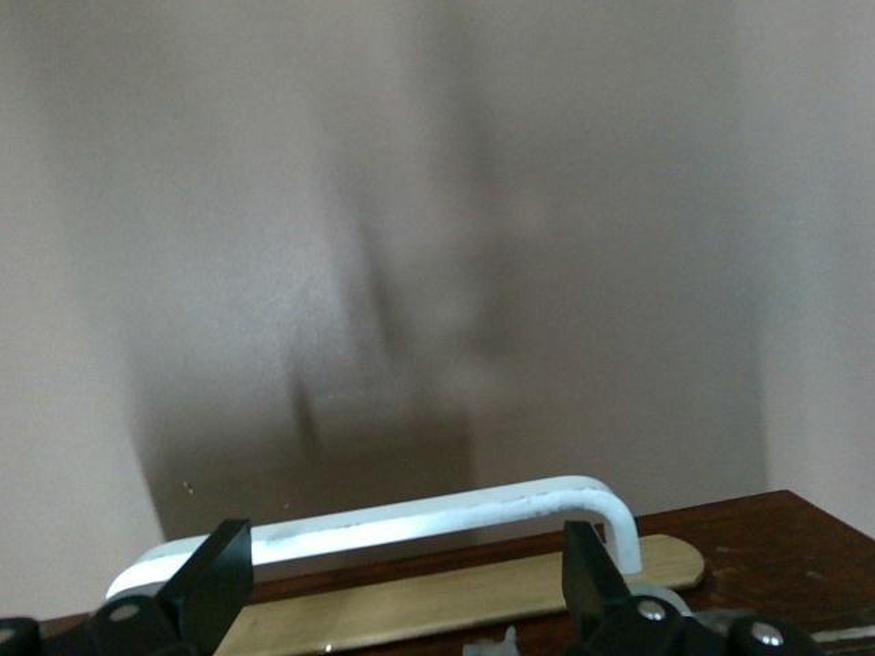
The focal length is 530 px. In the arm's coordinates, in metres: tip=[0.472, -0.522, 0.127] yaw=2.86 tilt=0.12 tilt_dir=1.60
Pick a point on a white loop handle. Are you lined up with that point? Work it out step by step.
White loop handle: pixel (384, 525)
Spot straight below the gripper: (408, 534)
Error right in the image ≈ -0.007 m
Error up in the image ≈ 0.004 m
Image right, in the arm's axes = (cos(yaw), sin(yaw)) = (cos(2.86), sin(2.86)) = (-0.961, 0.278)
Image up, in the arm's axes = (-sin(yaw), cos(yaw)) = (-0.278, -0.961)
Move = error right · image right + error up · image up = -0.007 · (-0.961, 0.278) + 0.004 · (-0.278, -0.961) = (0.006, -0.006) m
Goal = tip + move = (0.472, -0.522) + (0.006, -0.006) = (0.478, -0.528) m
Distance to move = √(0.006² + (-0.006)²) = 0.008 m
Lined up (within 0.02 m)? 0.008 < 0.02, so yes
